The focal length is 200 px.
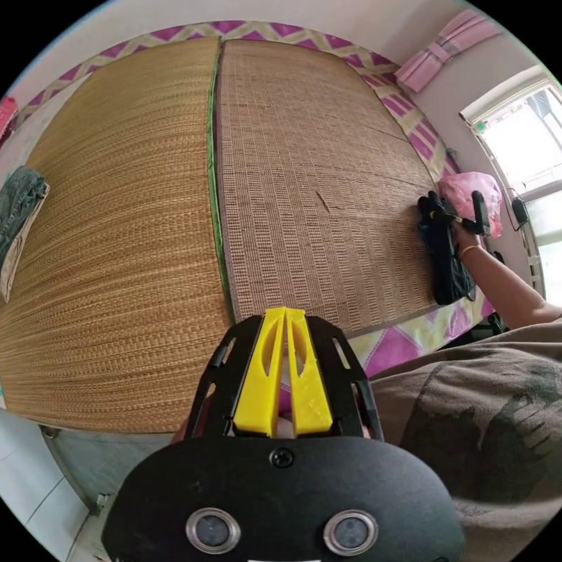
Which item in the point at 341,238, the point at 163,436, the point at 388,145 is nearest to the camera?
the point at 163,436

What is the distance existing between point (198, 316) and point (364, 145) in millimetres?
780

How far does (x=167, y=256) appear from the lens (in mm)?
355

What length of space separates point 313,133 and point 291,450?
73.8cm

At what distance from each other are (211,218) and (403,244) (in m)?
0.547

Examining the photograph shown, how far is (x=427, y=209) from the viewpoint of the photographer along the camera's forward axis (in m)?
0.582

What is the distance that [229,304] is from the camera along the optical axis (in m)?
0.373

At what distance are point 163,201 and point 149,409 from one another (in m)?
0.429

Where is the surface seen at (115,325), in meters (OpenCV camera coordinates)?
(-0.329, 0.076, 0.300)

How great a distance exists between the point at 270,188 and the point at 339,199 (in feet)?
0.607

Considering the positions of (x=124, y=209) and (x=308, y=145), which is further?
(x=308, y=145)

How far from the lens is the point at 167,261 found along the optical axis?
35.4 centimetres

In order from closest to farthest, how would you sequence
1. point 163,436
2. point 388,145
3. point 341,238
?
point 163,436
point 341,238
point 388,145

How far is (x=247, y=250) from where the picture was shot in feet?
1.326

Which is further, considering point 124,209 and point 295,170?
point 295,170

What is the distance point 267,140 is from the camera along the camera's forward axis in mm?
484

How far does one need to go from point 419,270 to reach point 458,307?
0.300 m

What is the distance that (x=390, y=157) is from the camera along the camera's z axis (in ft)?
2.106

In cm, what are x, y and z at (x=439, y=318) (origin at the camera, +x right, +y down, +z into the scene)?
(55.9, 11.5, 54.8)

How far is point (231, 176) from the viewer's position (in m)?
0.426

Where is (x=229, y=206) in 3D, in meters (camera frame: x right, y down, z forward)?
(-0.111, -0.162, 0.409)

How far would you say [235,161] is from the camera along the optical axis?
439mm

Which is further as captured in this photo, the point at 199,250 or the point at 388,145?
the point at 388,145
